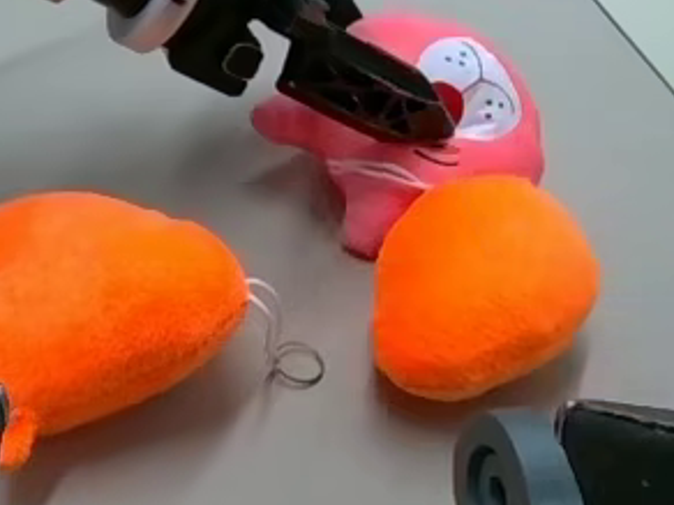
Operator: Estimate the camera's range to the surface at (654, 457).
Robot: 85 millimetres
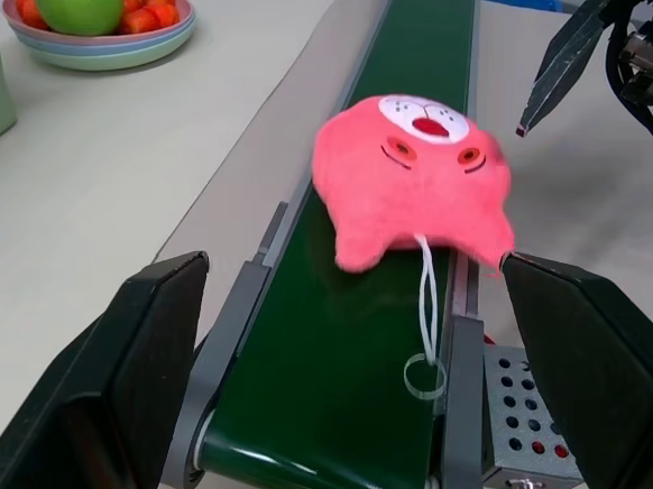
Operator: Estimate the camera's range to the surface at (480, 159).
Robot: 209 millimetres
